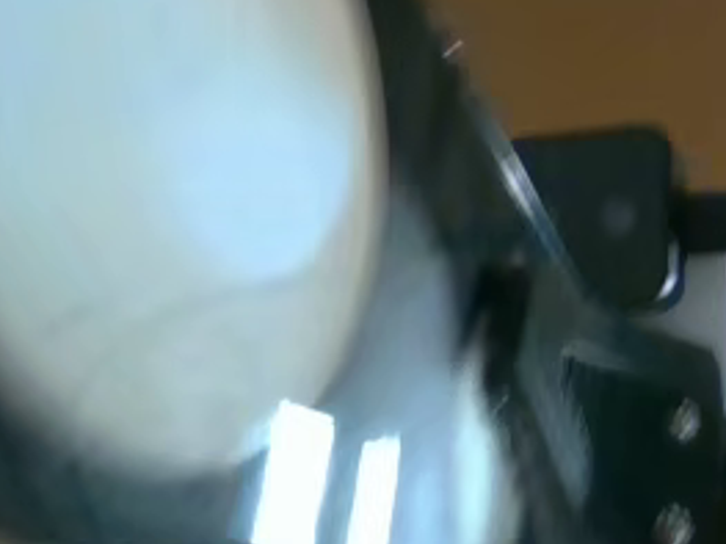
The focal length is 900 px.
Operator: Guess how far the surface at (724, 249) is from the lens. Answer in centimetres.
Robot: The camera is 20.6 cm from the surface at (724, 249).
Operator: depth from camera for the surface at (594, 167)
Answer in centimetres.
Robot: I'd estimate 21.8 cm.
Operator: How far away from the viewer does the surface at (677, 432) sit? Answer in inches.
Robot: The camera is 6.5 in from the surface at (677, 432).
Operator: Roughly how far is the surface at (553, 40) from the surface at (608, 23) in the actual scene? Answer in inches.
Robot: 1.7 in or so.
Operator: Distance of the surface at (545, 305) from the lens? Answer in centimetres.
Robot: Depth: 13.2 cm.
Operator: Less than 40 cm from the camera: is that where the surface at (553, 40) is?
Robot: No.
